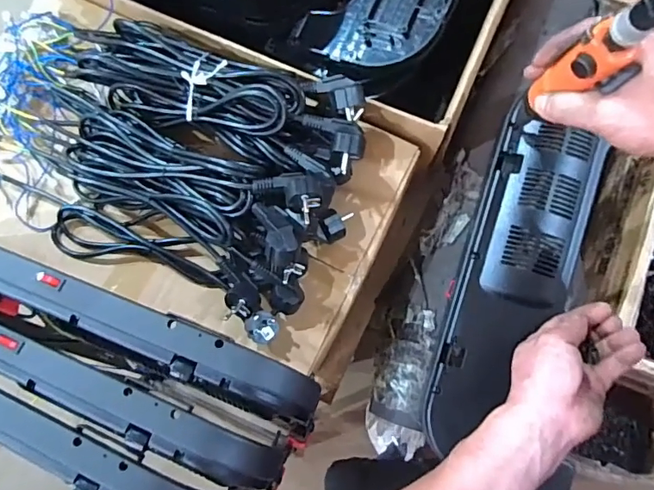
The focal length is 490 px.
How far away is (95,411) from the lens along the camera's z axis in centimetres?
44.4

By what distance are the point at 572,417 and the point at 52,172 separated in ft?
2.110

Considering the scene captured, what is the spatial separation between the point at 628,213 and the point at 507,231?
227 millimetres

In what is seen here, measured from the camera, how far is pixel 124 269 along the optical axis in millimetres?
585

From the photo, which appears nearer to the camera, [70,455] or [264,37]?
[70,455]

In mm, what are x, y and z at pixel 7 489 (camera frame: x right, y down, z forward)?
(-1045, 801, 1499)

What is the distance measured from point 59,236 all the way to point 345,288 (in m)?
0.361

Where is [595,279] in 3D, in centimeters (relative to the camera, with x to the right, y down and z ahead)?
(36.7, 4.8, 69.0)

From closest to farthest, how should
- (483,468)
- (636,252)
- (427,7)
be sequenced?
(483,468) → (427,7) → (636,252)

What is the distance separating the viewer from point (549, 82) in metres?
0.456

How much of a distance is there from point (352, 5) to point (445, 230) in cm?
29.6

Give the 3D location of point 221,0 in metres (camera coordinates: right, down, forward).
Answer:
(-0.134, -0.306, 0.613)

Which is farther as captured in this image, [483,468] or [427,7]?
[427,7]

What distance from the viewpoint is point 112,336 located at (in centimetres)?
45.3

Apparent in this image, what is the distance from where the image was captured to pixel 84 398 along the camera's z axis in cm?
44.5

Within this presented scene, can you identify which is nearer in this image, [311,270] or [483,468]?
[483,468]

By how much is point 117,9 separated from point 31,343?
41.0cm

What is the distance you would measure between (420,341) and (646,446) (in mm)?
399

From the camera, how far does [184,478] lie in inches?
18.67

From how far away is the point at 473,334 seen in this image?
0.568 meters

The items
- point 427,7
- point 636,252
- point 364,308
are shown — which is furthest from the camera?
point 364,308

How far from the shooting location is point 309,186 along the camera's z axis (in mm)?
481

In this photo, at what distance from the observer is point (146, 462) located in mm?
456
